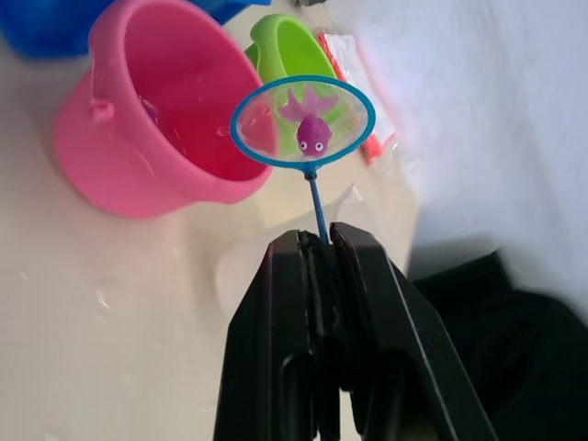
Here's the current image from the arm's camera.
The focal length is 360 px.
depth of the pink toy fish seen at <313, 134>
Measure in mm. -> That's 185 millimeters.
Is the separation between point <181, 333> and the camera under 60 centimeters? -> Yes.
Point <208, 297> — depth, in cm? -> Looks like 25.5 centimeters.
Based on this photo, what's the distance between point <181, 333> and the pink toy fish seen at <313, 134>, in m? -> I'd say 0.150 meters.
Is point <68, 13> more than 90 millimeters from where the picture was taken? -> Yes.
